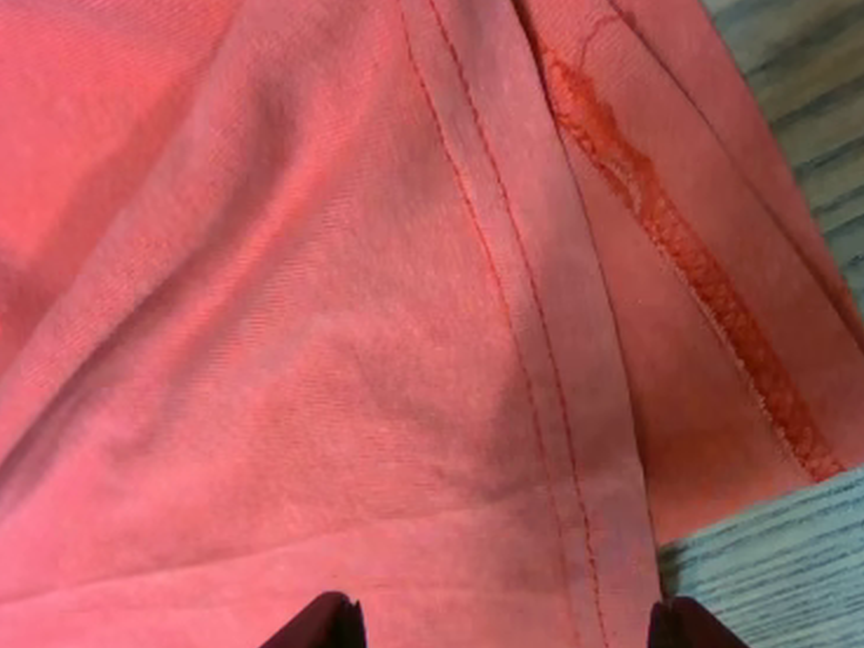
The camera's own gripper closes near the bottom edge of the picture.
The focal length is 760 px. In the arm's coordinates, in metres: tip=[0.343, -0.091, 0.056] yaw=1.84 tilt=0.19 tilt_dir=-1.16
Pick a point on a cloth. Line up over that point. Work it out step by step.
Cloth: pixel (304, 289)
Spot straight below the gripper: (564, 396)
Offset right in the picture ≈ -0.053 m
Offset up in the picture ≈ 0.019 m
Picture right, in the arm's axes = (cos(yaw), sin(yaw)) = (cos(1.84), sin(1.84)) = (-0.266, 0.964)
Picture up, in the arm's axes = (-sin(yaw), cos(yaw)) = (-0.964, -0.266)
Move = offset right × picture right + offset up × picture up = -0.053 × (-0.266, 0.964) + 0.019 × (-0.964, -0.266) = (-0.004, -0.056) m
New position = tip + move = (0.343, -0.091) + (-0.004, -0.056) = (0.339, -0.147) m
Distance to move = √((-0.004)² + (-0.056)²) = 0.056 m
Lined up to begin with (within 0.02 m)? 0.056 ≥ 0.02, so no
